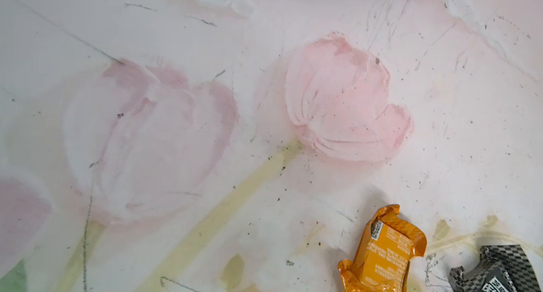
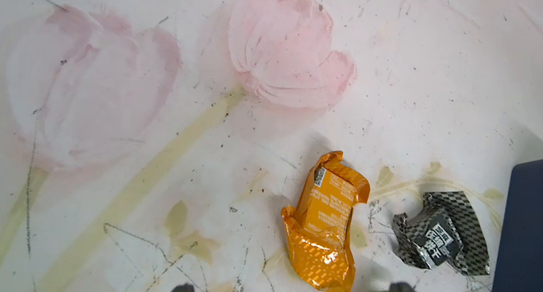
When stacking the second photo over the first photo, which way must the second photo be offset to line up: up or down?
down
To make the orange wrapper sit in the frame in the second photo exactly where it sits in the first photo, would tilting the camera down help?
no
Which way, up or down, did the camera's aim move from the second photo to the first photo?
up
